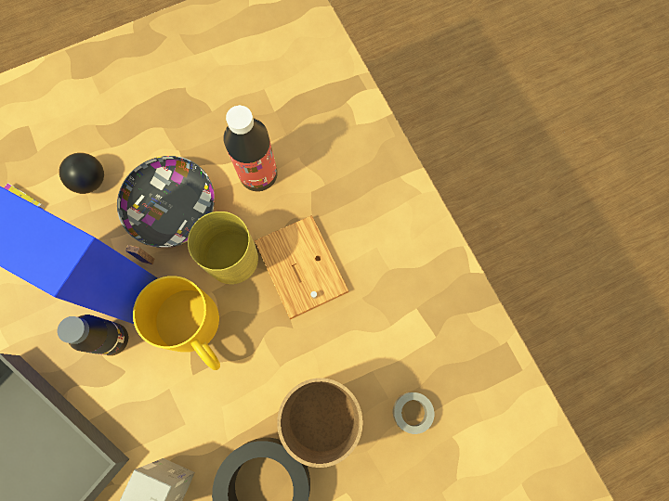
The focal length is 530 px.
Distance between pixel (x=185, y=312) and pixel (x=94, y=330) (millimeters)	124
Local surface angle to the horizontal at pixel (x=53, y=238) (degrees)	0
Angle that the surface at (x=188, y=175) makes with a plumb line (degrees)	55
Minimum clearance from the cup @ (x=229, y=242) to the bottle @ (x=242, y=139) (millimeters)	66
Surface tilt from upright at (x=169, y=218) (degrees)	90
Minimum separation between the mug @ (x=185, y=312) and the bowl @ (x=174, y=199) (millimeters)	54
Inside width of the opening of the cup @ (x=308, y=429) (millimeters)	85
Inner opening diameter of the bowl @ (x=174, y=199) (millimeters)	129
